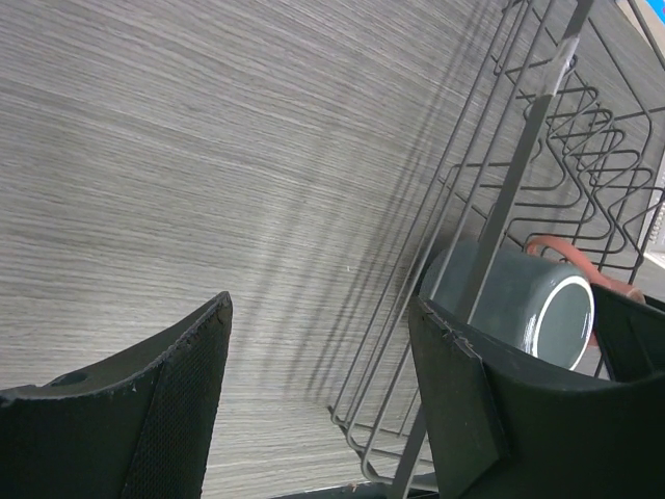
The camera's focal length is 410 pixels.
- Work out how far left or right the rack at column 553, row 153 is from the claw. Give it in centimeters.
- The left/right gap between the gripper fingers and the rack measures 22.3 centimetres right.
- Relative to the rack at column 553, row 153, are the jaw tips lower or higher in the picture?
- The jaw tips are lower in the picture.
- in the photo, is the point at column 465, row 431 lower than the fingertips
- Yes.
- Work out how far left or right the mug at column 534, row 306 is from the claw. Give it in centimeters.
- The left/right gap between the gripper fingers and the mug at column 534, row 306 measures 12.0 centimetres right.
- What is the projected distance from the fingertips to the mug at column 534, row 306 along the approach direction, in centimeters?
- The axial distance from the jaws to the mug at column 534, row 306 is 4.4 centimetres.
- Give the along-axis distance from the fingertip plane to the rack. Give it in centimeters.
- Moving straight along its axis, the tool tip reaches the level of the rack after 24.8 centimetres.
